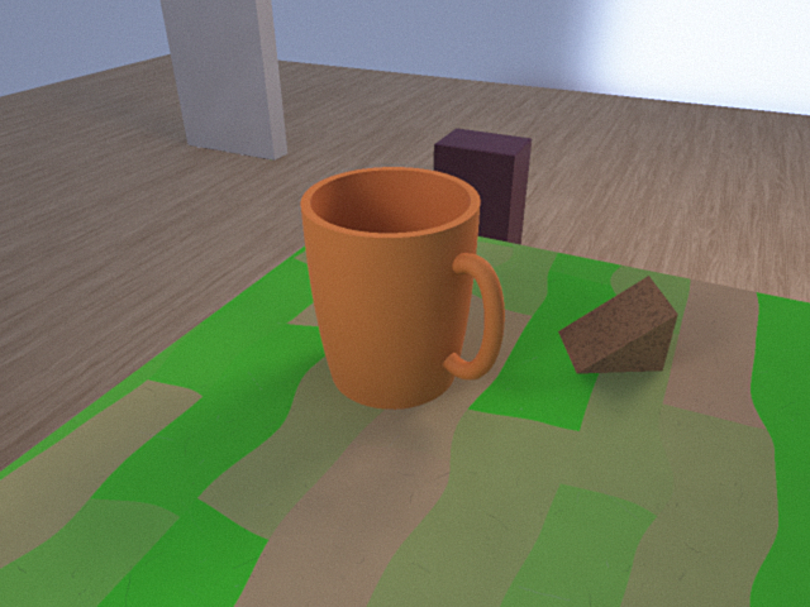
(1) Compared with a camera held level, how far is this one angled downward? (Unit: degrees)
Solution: 32°
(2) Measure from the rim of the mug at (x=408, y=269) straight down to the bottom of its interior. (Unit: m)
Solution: 0.11 m
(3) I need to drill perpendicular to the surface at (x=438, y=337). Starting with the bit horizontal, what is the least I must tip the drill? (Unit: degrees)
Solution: 5°
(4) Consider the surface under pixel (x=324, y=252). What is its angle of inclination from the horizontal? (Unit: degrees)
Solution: 89°
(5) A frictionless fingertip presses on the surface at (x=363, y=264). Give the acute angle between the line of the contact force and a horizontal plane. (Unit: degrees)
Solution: 1°
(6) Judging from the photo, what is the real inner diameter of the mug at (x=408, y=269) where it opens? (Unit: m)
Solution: 0.08 m
